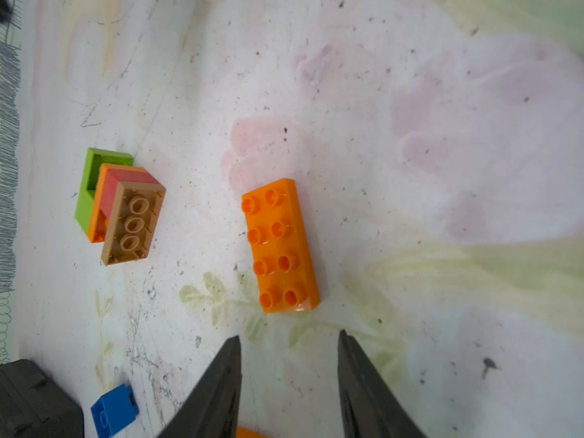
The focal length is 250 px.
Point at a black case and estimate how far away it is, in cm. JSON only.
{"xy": [18, 403], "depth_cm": 30.1}
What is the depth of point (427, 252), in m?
0.102
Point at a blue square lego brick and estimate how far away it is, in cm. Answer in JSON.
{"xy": [116, 409], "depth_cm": 21.8}
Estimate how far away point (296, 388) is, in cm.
13.7
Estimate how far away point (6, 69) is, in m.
0.418
